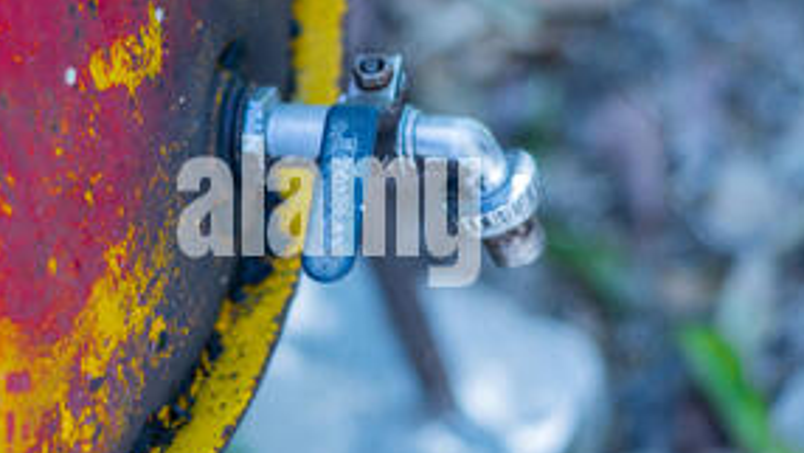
how far away is the green leaf near (735, 398) from the camera in this shot
Use cm. A rough figure will do. Format: JSON
Answer: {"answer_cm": 94}
